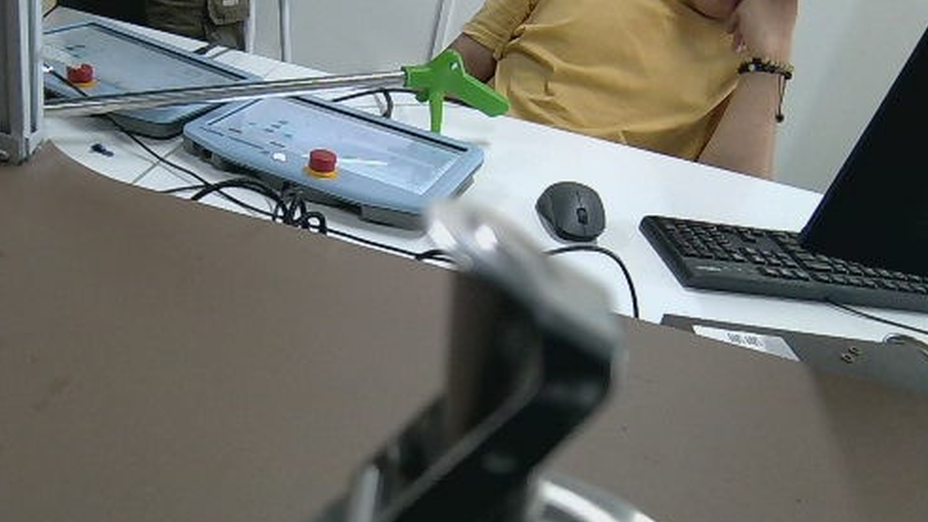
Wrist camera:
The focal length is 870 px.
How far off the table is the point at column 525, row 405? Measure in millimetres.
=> It's 220 mm up.
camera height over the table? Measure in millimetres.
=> It's 305 mm up.
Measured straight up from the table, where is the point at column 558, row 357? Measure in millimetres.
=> Its height is 229 mm.
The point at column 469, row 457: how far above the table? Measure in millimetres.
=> Its height is 207 mm.
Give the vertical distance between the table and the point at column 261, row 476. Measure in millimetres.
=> Its height is 0 mm.
